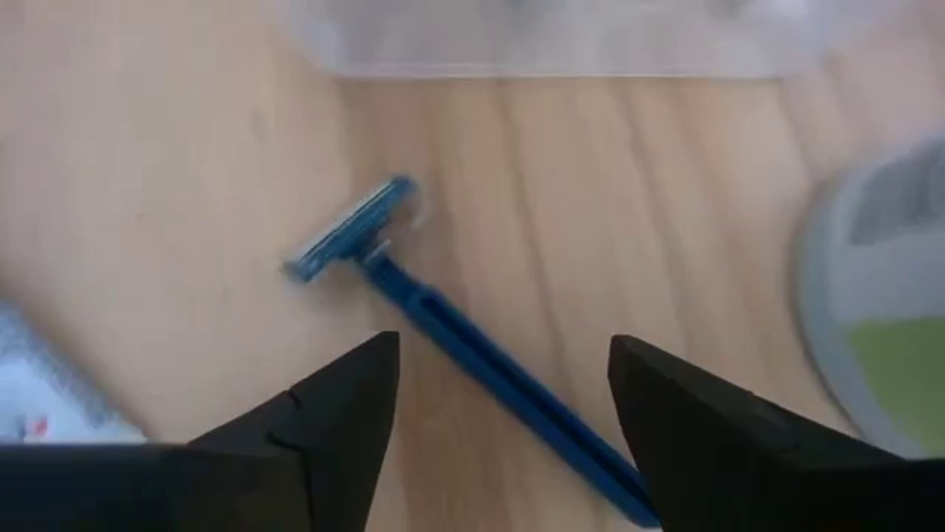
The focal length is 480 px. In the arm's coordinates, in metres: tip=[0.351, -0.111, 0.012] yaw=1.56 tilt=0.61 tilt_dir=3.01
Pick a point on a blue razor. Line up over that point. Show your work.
Blue razor: pixel (442, 319)
Spot straight below the gripper: (501, 356)
Offset right in the image ≈ -0.016 m
Offset up in the image ≈ 0.010 m
Image right, in the arm's axes = (cos(yaw), sin(yaw)) = (cos(1.56), sin(1.56)) = (0.011, 1.000)
Image up, in the arm's axes = (-sin(yaw), cos(yaw)) = (-1.000, 0.011)
Move = offset right · image right + offset up · image up = -0.016 · (0.011, 1.000) + 0.010 · (-1.000, 0.011) = (-0.010, -0.016) m
Target = tip + move = (0.351, -0.111) + (-0.010, -0.016) = (0.341, -0.127) m
Length of the move = √((-0.010)² + (-0.016)²) = 0.019 m
Lined up before the move (within 0.02 m)? 0.019 < 0.02, so yes
